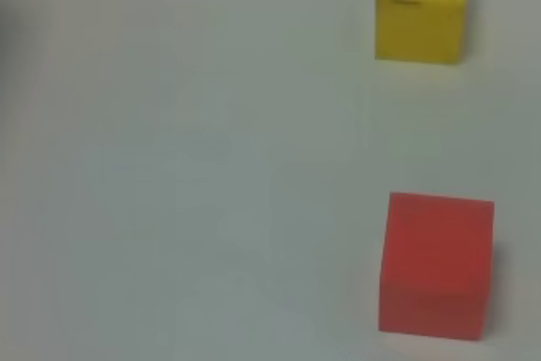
The picture puts the yellow block at pixel x=421, y=0 at a depth of 0.451m.
The distance from the camera to the red block at pixel x=435, y=265 is 0.371m.
Edge to edge, the red block at pixel x=435, y=265 spans 0.041m.
